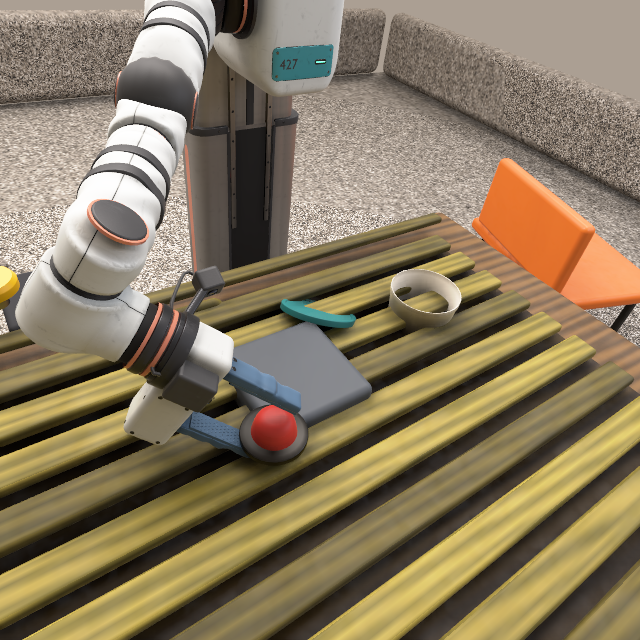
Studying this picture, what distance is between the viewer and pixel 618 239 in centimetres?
265.5

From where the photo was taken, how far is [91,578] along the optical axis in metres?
0.42

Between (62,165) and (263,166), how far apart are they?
1970 millimetres

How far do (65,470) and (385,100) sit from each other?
13.161 ft

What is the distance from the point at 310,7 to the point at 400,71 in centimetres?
390.5

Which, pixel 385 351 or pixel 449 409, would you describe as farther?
pixel 385 351

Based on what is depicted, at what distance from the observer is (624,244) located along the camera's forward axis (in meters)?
2.62

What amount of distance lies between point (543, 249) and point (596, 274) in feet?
0.97

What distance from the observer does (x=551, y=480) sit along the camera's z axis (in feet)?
1.75

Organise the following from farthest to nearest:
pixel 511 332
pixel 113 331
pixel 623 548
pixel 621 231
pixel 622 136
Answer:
1. pixel 622 136
2. pixel 621 231
3. pixel 511 332
4. pixel 623 548
5. pixel 113 331

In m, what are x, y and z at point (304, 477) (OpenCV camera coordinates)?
(-0.017, 0.169, 0.529)

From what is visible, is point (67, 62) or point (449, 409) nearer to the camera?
point (449, 409)

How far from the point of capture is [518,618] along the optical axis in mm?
426

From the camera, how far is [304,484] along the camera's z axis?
0.50m

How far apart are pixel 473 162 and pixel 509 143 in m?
0.54

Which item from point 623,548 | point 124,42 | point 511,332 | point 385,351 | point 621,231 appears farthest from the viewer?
point 124,42

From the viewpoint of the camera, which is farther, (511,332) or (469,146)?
(469,146)

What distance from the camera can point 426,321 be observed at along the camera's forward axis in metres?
0.69

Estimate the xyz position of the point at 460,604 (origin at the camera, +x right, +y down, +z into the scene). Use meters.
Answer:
(0.129, 0.260, 0.451)

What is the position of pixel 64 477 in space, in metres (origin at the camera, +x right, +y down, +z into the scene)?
(-0.258, 0.159, 0.499)

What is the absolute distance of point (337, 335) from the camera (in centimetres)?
66.3

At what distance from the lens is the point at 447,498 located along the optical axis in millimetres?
503

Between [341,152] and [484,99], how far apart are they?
1336 millimetres
